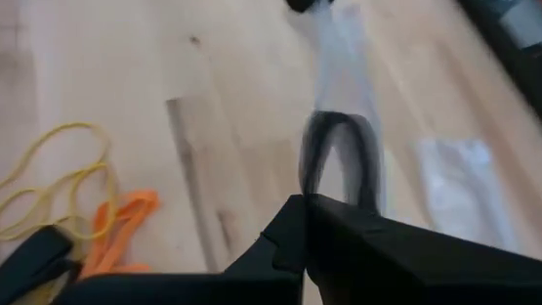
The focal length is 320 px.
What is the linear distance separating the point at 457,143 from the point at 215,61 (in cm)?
23.7

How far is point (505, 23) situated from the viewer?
13.89 inches

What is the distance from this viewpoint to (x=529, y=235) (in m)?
0.269

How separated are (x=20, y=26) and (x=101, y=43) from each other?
6.4 centimetres

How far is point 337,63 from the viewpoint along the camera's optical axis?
0.307 m

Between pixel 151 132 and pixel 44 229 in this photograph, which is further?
pixel 151 132

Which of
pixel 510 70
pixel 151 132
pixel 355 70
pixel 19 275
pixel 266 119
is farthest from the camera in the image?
pixel 510 70

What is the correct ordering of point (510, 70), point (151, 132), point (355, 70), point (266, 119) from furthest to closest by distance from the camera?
point (510, 70) → point (355, 70) → point (266, 119) → point (151, 132)

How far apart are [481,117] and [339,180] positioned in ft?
0.574

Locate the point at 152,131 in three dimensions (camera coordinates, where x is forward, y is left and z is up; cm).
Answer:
(24.5, 9.1, 1.6)

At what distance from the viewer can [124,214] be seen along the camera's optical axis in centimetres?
21.2

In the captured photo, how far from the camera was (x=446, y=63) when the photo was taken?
336mm

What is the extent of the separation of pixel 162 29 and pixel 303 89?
13.8 cm

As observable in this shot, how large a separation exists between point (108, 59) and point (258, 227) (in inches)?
7.31

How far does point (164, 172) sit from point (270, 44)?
15.6 centimetres

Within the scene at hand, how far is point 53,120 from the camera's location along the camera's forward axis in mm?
234

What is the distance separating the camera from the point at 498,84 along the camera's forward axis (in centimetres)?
33.7

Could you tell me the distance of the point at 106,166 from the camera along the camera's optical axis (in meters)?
0.227

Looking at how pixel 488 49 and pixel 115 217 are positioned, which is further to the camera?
pixel 488 49

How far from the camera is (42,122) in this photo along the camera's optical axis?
23.2 cm

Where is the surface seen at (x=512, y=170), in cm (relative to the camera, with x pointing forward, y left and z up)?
(29.4, -22.7, -1.7)

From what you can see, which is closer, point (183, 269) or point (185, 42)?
point (183, 269)

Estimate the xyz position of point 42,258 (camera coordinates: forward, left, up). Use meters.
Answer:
(0.184, 0.134, -0.062)
